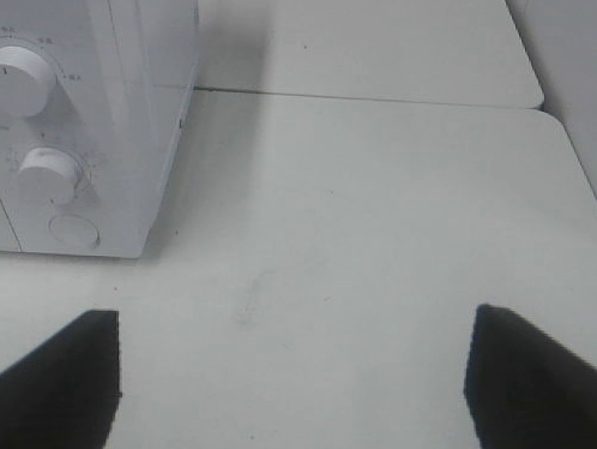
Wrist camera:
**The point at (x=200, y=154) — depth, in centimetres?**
approx. 57.8 centimetres

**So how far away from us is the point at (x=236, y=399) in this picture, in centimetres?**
approx. 41.6 centimetres

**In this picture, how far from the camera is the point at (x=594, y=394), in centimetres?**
approx. 8.6 centimetres

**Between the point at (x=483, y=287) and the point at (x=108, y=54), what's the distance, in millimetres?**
approx. 335 millimetres

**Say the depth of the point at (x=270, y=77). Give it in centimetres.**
approx. 66.6 centimetres

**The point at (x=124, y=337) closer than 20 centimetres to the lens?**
no

